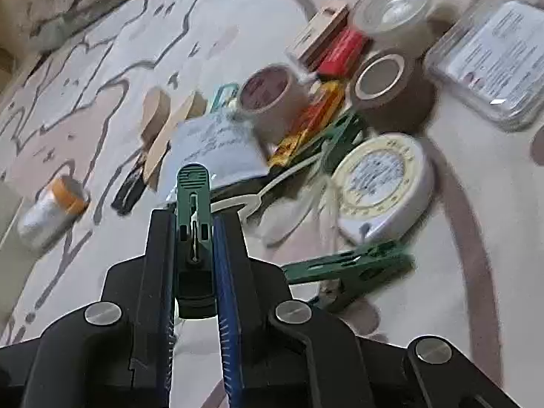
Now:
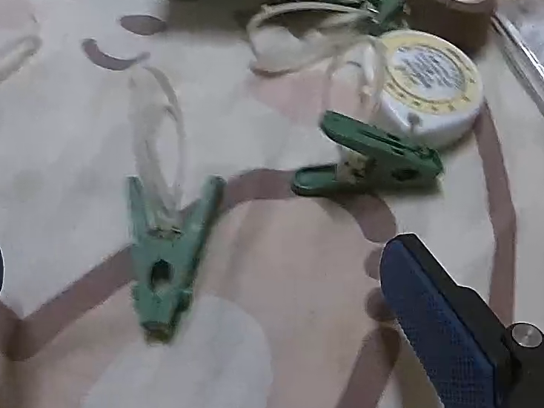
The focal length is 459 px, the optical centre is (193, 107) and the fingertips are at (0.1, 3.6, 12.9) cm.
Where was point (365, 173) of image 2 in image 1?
[341, 290]
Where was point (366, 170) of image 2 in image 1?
[340, 287]
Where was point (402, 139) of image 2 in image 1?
[356, 251]
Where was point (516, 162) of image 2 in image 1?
[482, 197]
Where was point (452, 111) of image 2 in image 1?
[396, 201]
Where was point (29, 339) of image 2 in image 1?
out of view
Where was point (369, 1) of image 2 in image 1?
[326, 140]
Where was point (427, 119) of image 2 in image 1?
[375, 222]
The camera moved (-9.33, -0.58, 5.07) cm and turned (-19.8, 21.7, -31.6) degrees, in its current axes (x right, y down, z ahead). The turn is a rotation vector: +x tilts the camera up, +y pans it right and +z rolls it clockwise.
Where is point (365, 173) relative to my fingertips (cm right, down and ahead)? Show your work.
Match in image 1: (341, 290)
Lens distortion: noticeable, but triangulation still works here
With the camera's turn undone = (341, 290) rotated by (19.8, -21.7, 31.6) degrees = (100, 126)
Shift in x = 100 - 365 = -265 px
Pixels from centre = 100 - 193 = -93 px
Depth = (focal length * move right - pixels from centre * move ahead) / shift = (459 * (-9.33) - (-93) * 5.07) / (-265) = (-4282.47 - (-471.51)) / (-265) = -3810.96 / (-265) = 14.4 cm
Right of the camera ≈ 5.7 cm
Down from the camera ≈ 2.2 cm
From the fingertips = (right, down, depth) - fingertips = (5.7, 2.2, 14.4) - (0.1, 3.6, 12.9) = (5.6, -1.4, 1.5) cm
Would the fingertips close on that exact spot? no
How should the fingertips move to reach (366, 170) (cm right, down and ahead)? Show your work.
Match in image 1: (340, 287)
Lens distortion: noticeable, but triangulation still works here
With the camera's turn undone = (340, 287) rotated by (19.8, -21.7, 31.6) degrees = (100, 124)
Shift in x = 100 - 366 = -266 px
Pixels from centre = 100 - 193 = -93 px
Depth = (focal length * move right - pixels from centre * move ahead) / shift = (459 * (-9.33) - (-93) * 5.07) / (-266) = (-4282.47 - (-471.51)) / (-266) = -3810.96 / (-266) = 14.3 cm
Right of the camera ≈ 5.7 cm
Down from the camera ≈ 2.1 cm
From the fingertips = (right, down, depth) - fingertips = (5.7, 2.1, 14.3) - (0.1, 3.6, 12.9) = (5.6, -1.5, 1.4) cm
Would the fingertips close on that exact spot? no
